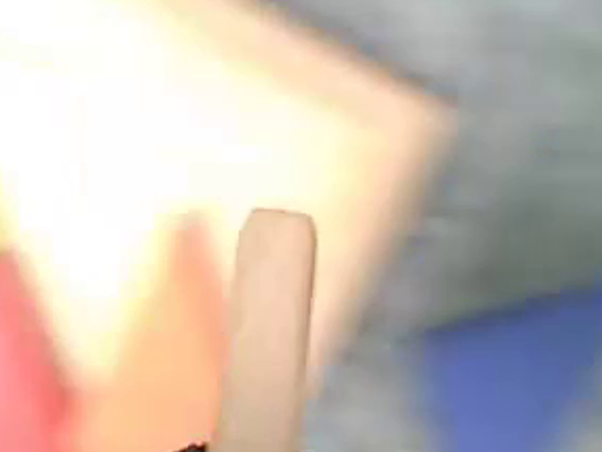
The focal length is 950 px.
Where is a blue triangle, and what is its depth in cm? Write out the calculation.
Pixel: (508, 372)
Edges: (423, 338), (567, 422)
Size in pixels = √((567 − 423)² + (422 − 338)²) = 167 px
Real size ≈ 3.3 cm
Depth = focal length × real size ÷ size in pixels = 950 × 3.3 ÷ 167 = 18.8 cm
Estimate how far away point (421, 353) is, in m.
0.19
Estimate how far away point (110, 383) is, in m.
0.18
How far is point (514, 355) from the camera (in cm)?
18.0
